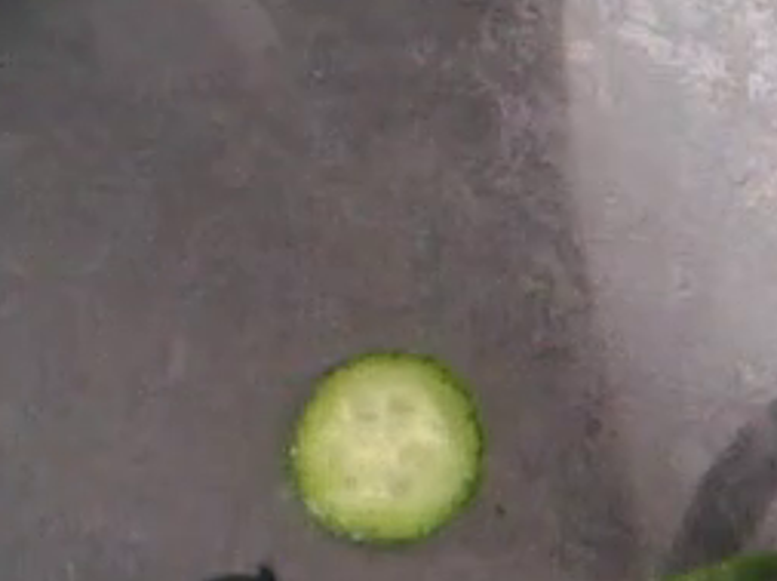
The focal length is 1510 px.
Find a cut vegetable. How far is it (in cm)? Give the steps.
Position in the image: (388, 431)
Opposite edges: (386, 355), (386, 542)
Size in pixels = 542 - 355 = 187 px
Actual size: about 2.3 cm
Distance from the camera = focal length * actual size / size in pixels = 1510 * 2.3 / 187 = 18.6 cm
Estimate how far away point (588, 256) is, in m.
0.21
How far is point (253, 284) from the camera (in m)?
0.20
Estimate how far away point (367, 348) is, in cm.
19.8
